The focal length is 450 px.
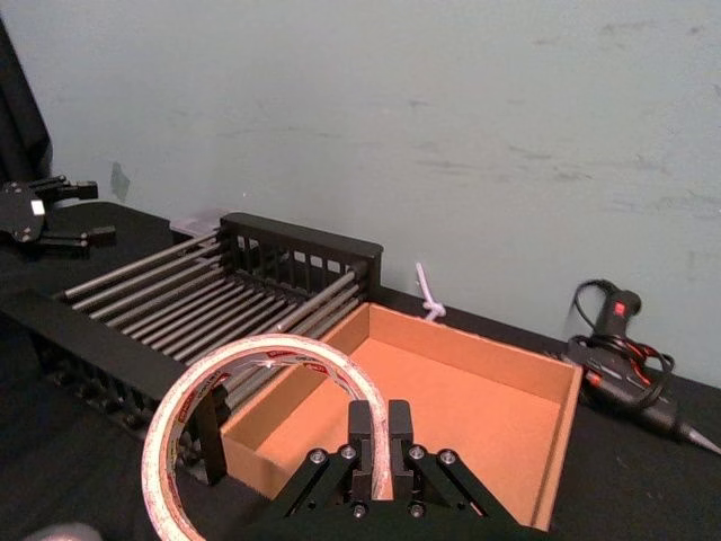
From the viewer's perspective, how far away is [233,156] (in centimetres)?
63.9

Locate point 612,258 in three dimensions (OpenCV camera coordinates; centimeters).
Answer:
(23.4, -1.7, 41.3)

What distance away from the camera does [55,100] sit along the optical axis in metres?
0.860

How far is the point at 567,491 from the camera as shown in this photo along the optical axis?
29.7 centimetres

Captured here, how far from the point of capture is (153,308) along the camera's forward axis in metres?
0.470

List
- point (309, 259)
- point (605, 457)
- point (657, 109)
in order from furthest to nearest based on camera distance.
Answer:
1. point (309, 259)
2. point (657, 109)
3. point (605, 457)

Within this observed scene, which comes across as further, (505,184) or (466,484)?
(505,184)

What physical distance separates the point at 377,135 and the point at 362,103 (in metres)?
0.040

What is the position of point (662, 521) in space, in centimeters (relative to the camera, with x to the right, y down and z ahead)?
(18.9, 15.4, 27.7)

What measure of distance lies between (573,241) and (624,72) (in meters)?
0.149

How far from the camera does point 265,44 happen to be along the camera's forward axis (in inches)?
21.15

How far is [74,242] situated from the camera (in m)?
0.391

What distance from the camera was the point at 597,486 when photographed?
0.300m

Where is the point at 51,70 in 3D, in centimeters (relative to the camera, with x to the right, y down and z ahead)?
(-58.8, -38.9, 82.9)

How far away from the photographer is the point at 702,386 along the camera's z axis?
0.394 meters

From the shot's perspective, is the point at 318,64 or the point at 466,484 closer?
the point at 466,484

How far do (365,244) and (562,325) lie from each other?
0.224 m

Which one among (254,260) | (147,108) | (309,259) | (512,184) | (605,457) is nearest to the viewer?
(605,457)

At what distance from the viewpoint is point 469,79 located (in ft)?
1.381

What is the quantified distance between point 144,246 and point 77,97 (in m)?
0.367

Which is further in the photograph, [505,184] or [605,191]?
[505,184]

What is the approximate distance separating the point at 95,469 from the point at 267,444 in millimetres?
121

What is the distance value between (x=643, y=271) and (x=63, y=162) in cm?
106.6
